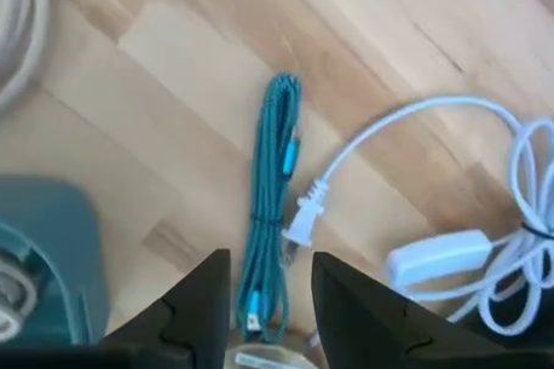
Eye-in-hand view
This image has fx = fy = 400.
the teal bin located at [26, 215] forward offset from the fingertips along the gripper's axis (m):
0.07
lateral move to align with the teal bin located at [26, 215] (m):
left 0.11
